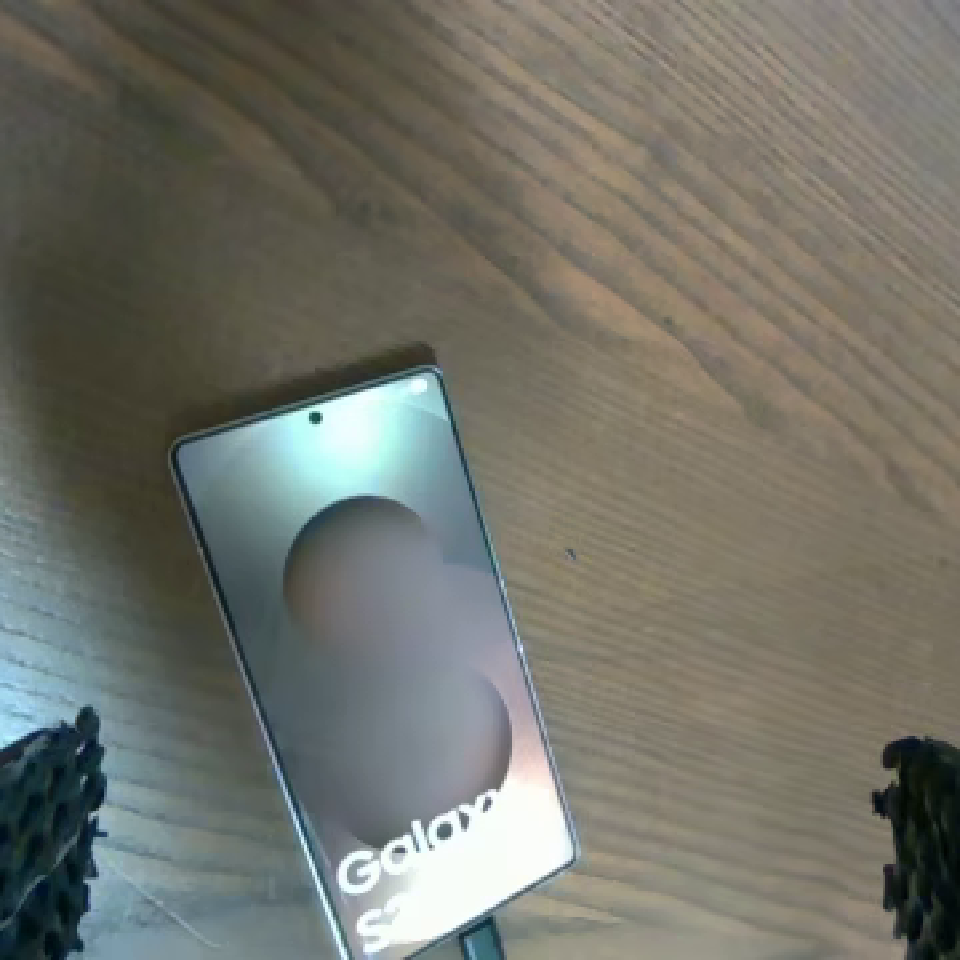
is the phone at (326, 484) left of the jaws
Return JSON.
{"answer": true}
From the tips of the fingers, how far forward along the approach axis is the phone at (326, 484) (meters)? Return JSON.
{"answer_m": 0.138}
